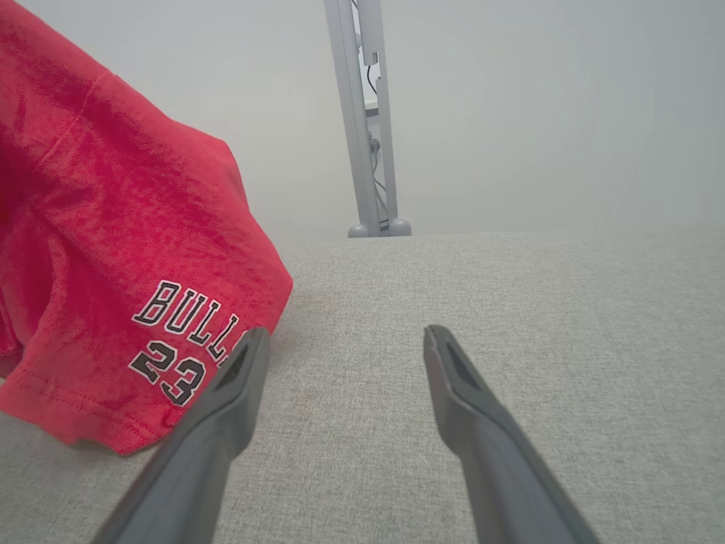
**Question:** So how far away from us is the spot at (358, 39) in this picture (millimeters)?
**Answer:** It's roughly 564 mm from the lens.

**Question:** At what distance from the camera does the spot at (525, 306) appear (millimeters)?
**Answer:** The depth is 271 mm.

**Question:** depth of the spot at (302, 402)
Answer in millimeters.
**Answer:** I'd say 216 mm.

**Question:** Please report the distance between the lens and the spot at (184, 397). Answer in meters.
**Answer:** 0.201 m.

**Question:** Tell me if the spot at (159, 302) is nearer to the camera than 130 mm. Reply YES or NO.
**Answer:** NO

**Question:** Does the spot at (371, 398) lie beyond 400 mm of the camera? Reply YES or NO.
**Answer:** NO

